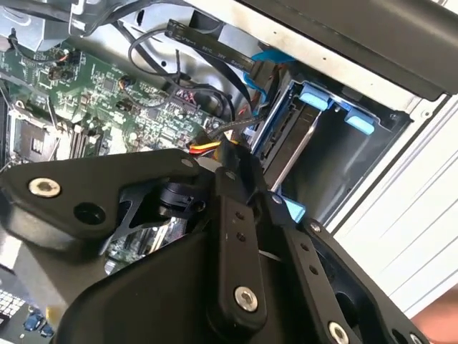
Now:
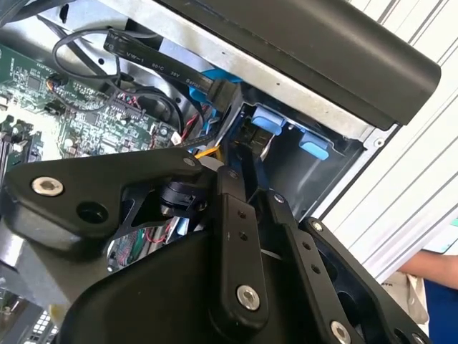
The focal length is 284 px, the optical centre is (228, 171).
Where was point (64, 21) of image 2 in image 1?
[139, 24]
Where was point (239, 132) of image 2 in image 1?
[287, 110]
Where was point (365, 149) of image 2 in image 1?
[412, 121]
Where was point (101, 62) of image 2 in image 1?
[164, 64]
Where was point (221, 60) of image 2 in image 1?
[273, 40]
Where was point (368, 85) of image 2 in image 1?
[414, 56]
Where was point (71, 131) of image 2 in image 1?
[135, 126]
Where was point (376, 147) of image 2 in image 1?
[424, 119]
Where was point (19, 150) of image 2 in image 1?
[94, 142]
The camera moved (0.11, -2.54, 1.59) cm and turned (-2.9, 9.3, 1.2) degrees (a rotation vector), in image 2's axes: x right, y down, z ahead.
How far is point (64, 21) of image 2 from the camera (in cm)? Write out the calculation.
In image 1: (139, 24)
Lens distortion: small
Without the rotation = (139, 24) rotated by (2.9, -9.3, -1.2) degrees = (78, -3)
Parallax in y = -3 − 21 = -24 px
Pixels from centre = -3 − 171 = -174 px
Depth = (focal length × move down − pixels from centre × move ahead) / parallax = (284 × (-2.54) − (-174) × 1.59) / (-24) = (-721.36 − (-276.66)) / (-24) = -444.7 / (-24) = 18.5 cm
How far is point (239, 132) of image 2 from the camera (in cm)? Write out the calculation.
In image 1: (287, 110)
Lens distortion: small
Without the rotation = (287, 110) rotated by (2.9, -9.3, -1.2) degrees = (239, 95)
Parallax in y = 95 − 132 = -37 px
Pixels from centre = 95 − 171 = -76 px
Depth = (focal length × move down − pixels from centre × move ahead) / parallax = (284 × (-2.54) − (-76) × 1.59) / (-37) = (-721.36 − (-120.84)) / (-37) = -600.52 / (-37) = 16.2 cm
